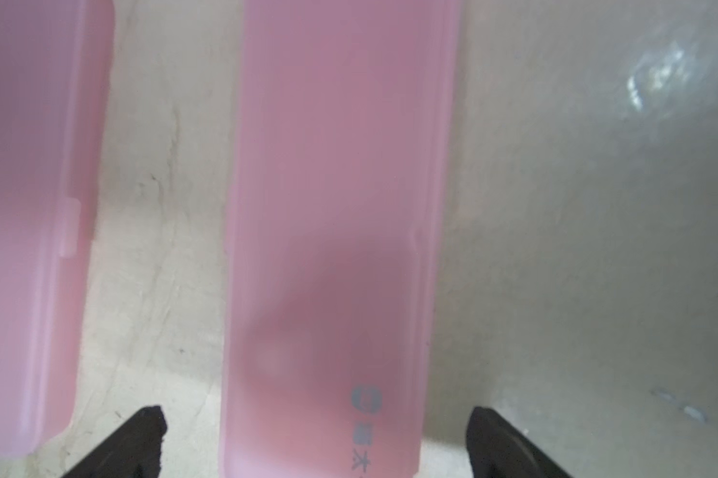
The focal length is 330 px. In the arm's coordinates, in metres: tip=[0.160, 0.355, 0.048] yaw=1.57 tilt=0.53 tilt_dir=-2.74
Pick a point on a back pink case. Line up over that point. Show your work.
Back pink case: pixel (33, 15)
Where the gripper would land: (337, 384)
Gap right in the image ≈ -0.133 m
Gap up in the image ≈ 0.147 m
Image right, in the arm's axes = (cos(yaw), sin(yaw)) = (cos(1.57), sin(1.57)) = (0.001, 1.000)
Image up, in the arm's axes = (-sin(yaw), cos(yaw)) = (-1.000, 0.001)
Move = gap right × image right + gap up × image up = -0.133 × (0.001, 1.000) + 0.147 × (-1.000, 0.001) = (-0.147, -0.133) m
New position = tip + move = (0.160, 0.355) + (-0.147, -0.133) = (0.013, 0.222) m
Length of the move = √((-0.147)² + (-0.133)²) = 0.198 m
Lined up before moving (within 0.02 m)? 0.198 ≥ 0.02, so no
